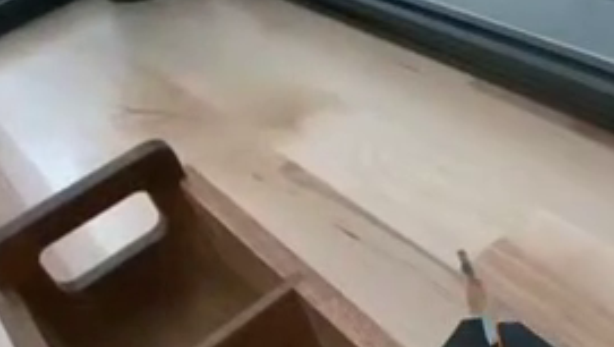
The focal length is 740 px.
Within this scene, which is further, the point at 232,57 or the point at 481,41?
the point at 232,57

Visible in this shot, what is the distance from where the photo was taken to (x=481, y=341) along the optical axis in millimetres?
94

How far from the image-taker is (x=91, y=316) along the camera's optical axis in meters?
0.266

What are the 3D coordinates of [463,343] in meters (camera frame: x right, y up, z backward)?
(0.020, -0.022, -0.094)

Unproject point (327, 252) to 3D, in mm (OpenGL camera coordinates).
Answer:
(9, -31, -289)

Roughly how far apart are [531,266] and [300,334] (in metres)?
0.088

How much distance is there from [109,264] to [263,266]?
7.2 centimetres

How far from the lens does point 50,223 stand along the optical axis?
25.1cm

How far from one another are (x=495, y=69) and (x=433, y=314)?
144mm

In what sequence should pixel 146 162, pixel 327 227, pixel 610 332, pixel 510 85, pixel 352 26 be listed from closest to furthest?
pixel 610 332 → pixel 146 162 → pixel 327 227 → pixel 510 85 → pixel 352 26

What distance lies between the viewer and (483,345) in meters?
0.092

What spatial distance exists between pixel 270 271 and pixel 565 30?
1.935m

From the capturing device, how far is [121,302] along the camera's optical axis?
27.1 cm

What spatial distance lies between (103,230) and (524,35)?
214 millimetres

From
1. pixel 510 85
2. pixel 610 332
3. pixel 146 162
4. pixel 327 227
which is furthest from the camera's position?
pixel 510 85

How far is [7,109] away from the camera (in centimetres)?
47.4

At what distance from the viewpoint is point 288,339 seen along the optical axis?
21.9 centimetres

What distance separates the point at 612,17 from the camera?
1955 mm

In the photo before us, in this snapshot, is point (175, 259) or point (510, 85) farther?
point (510, 85)

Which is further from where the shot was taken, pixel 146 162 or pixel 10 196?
pixel 10 196

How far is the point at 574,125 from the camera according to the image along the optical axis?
0.307 meters

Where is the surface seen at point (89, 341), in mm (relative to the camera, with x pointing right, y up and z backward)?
(-74, -58, -266)

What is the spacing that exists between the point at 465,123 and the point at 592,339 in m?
0.133
